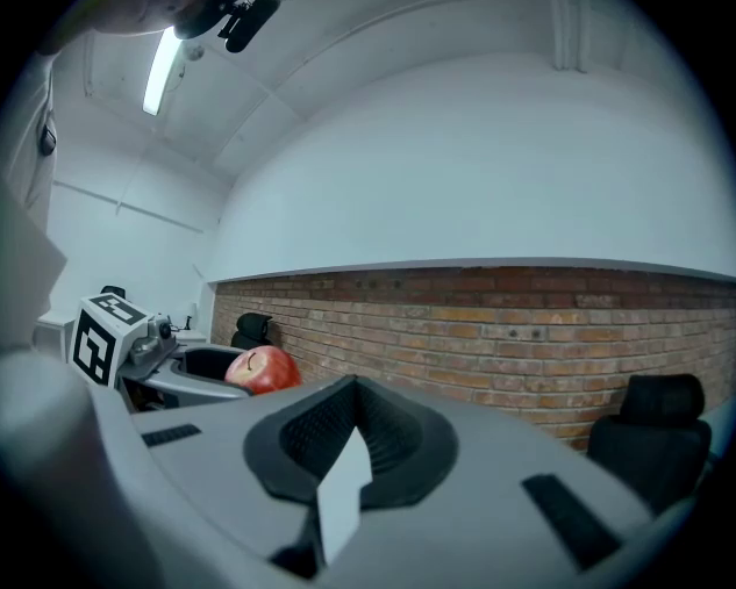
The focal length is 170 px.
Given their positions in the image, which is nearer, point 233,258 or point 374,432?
point 374,432

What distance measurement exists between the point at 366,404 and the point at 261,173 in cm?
214.2

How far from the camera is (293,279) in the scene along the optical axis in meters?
1.061

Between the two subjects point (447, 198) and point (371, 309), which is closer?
point (447, 198)

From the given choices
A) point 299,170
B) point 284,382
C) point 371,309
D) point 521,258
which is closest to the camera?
point 284,382

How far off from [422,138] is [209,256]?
2.632 metres

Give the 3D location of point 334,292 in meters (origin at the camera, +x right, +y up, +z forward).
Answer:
(-0.172, 0.012, 0.885)

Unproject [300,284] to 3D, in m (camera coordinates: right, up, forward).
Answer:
(-0.407, 0.063, 1.023)

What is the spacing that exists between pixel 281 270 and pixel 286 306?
0.261 meters

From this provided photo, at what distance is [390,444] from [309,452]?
0.040 metres

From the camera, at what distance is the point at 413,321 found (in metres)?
0.673

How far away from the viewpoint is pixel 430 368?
60.9 cm

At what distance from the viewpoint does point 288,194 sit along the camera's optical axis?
101.5 cm

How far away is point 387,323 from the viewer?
72.3cm

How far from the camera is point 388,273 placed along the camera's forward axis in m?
0.755

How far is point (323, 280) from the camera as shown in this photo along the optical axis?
0.934 m

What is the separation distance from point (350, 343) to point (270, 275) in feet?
2.302

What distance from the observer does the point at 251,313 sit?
105.3 centimetres

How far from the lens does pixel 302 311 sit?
97.7 cm

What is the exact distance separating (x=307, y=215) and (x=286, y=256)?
0.249 m

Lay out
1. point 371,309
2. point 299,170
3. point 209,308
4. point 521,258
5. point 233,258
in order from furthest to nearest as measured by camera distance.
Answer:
1. point 209,308
2. point 233,258
3. point 299,170
4. point 371,309
5. point 521,258

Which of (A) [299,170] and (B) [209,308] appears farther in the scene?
(B) [209,308]

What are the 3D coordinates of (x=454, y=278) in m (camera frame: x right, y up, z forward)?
(0.323, 0.061, 0.622)
